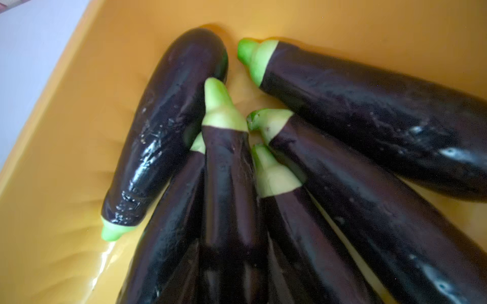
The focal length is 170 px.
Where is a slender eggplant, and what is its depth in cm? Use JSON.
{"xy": [166, 124], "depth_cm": 10.1}
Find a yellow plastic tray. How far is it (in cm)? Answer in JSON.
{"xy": [104, 73], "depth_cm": 9.6}
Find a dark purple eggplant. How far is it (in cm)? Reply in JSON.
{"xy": [173, 243], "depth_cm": 8.5}
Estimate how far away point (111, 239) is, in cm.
12.7
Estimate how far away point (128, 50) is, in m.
0.100
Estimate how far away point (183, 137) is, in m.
0.106
